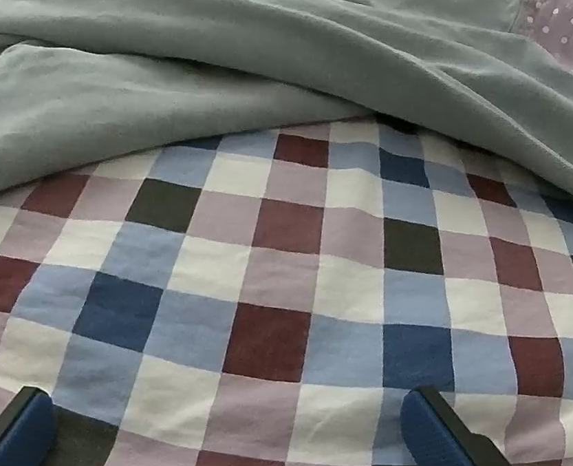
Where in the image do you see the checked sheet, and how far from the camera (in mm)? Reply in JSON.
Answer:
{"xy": [238, 273], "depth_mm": 145}

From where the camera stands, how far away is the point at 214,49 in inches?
8.08

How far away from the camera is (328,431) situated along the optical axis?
0.111 metres

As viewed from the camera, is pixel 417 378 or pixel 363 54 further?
pixel 363 54

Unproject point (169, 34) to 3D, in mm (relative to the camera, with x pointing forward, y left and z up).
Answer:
(204, 60, 109)

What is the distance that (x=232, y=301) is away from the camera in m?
0.137

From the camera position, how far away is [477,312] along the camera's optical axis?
0.472ft

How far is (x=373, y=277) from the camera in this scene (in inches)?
5.92

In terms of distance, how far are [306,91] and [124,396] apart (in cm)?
16.9

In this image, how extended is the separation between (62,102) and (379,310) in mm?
163

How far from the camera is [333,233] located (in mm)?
162

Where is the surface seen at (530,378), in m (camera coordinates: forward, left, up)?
(0.126, -0.089, -0.048)

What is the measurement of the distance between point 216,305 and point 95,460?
63 millimetres

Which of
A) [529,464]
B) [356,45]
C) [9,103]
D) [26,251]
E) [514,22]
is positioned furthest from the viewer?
[514,22]

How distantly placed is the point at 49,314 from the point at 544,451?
0.173 m

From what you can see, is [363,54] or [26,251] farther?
[363,54]

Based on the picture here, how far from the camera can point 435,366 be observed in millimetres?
127

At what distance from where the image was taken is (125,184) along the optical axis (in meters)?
0.167
